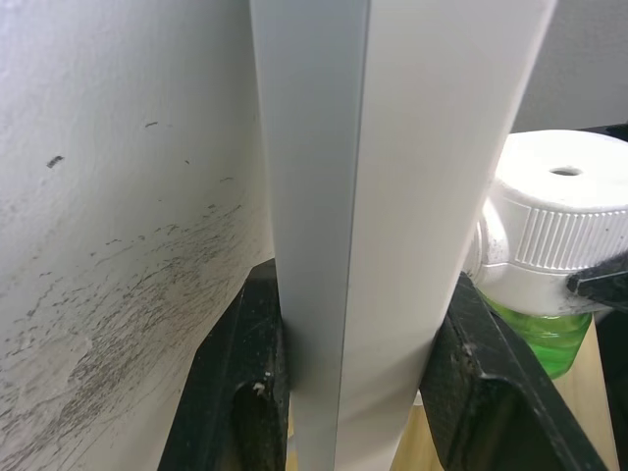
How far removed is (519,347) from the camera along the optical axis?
61mm

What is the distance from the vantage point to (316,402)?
0.08 meters

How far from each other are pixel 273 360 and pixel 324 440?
0.121 ft

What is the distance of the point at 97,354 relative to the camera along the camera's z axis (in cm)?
8.7

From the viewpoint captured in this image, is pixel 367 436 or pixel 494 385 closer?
pixel 494 385

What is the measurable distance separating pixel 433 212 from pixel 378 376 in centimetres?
3.4

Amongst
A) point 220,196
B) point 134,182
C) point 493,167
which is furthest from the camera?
point 220,196

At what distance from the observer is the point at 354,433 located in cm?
8.2

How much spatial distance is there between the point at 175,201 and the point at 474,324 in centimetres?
6.3

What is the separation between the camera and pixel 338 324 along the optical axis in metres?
0.06

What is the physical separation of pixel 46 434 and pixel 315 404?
2.29 inches

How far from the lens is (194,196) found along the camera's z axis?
87 mm

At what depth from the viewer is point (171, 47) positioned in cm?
6.6

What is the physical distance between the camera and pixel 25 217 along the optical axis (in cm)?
6.1

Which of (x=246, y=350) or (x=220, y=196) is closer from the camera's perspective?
(x=246, y=350)

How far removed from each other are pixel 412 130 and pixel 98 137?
5.1cm

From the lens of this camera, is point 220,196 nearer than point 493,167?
No

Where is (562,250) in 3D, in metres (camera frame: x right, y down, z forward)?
(0.065, 0.005, 0.099)

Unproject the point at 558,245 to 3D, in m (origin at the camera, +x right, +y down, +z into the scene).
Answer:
(0.063, 0.004, 0.098)

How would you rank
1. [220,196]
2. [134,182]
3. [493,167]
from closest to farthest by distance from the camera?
1. [493,167]
2. [134,182]
3. [220,196]

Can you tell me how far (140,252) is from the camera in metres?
0.08

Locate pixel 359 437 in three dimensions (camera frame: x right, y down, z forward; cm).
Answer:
(1.1, 4.5, 8.4)
